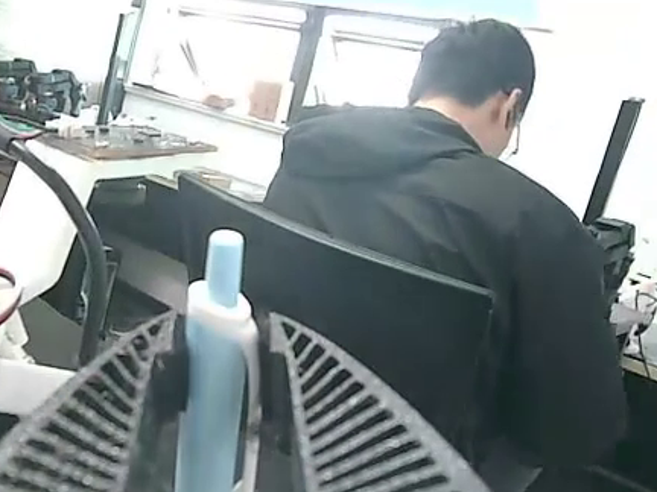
1. Please tell me the depth of the surface at 193,47 as seen from the camera. I need it in metres. Round it. Number only.
3.1
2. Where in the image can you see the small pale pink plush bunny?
no small pale pink plush bunny visible
3. Given the blue pen and the surface at 491,58, return the one farther from the camera.
surface at 491,58
